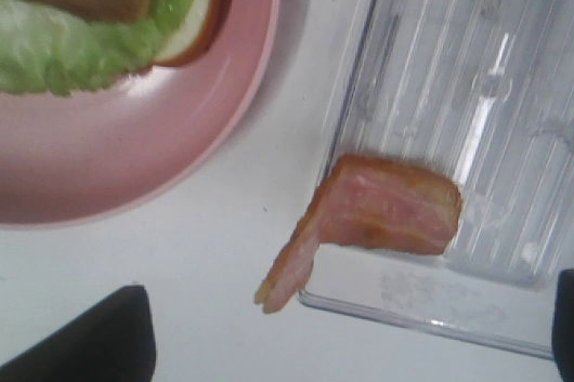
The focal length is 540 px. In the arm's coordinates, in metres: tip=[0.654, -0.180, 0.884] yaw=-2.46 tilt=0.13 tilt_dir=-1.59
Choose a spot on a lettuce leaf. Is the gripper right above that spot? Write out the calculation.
Lettuce leaf: pixel (56, 53)
Going straight down, the gripper lands at: (325, 209)
Offset right in the image ≈ -0.097 m
Offset up in the image ≈ 0.050 m
Image right, in the arm's axes = (cos(yaw), sin(yaw)) = (cos(-2.46), sin(-2.46)) = (-0.777, -0.630)
Image up, in the arm's axes = (-sin(yaw), cos(yaw)) = (0.630, -0.777)
Move = offset right * image right + offset up * image up = -0.097 * (-0.777, -0.630) + 0.050 * (0.630, -0.777) = (0.107, 0.022) m
Target = tip + move = (0.654, -0.180) + (0.107, 0.022) = (0.761, -0.158) m
Length of the move = sqrt(0.107^2 + 0.022^2) = 0.109 m
Lined up (within 0.02 m)? 0.109 >= 0.02, so no
